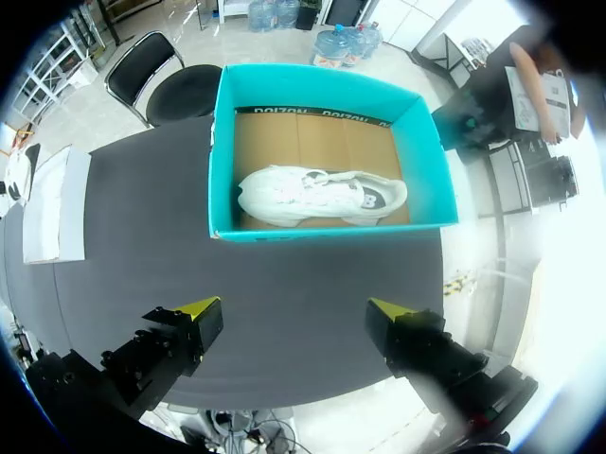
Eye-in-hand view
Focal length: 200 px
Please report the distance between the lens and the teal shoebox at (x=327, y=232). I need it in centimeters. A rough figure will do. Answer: approximately 23 cm
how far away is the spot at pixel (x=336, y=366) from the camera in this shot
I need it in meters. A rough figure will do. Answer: approximately 0.38 m
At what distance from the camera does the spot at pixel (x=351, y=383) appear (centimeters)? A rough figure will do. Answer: approximately 38 cm
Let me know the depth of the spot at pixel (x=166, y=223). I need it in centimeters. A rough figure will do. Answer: approximately 34 cm
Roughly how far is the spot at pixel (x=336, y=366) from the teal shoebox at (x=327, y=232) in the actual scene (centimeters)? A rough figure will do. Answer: approximately 35 cm
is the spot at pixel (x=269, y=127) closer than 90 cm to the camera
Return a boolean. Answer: true
